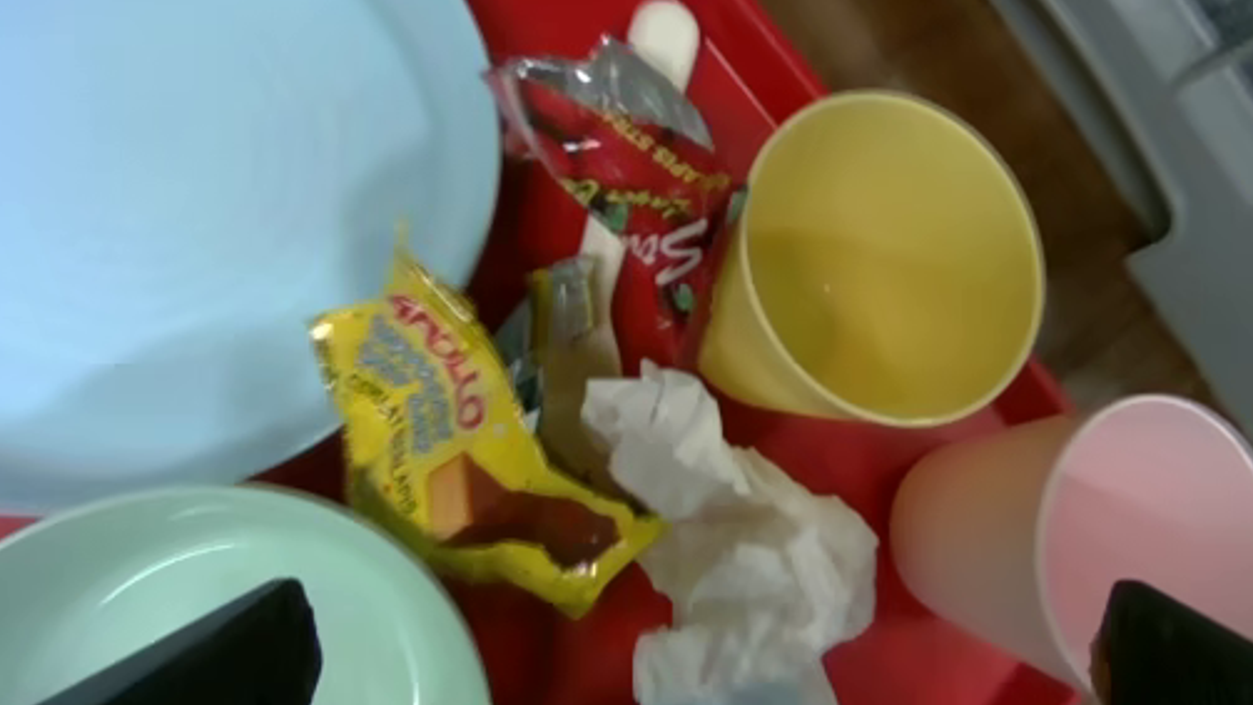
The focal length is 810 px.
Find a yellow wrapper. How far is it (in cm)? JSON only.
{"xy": [454, 482], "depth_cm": 17.8}
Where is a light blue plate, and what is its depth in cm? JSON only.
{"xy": [205, 108], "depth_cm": 21.6}
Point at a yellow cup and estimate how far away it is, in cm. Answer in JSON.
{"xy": [880, 280], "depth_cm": 23.6}
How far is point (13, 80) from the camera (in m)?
0.203
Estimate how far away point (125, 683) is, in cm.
6.8
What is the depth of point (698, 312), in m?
0.174
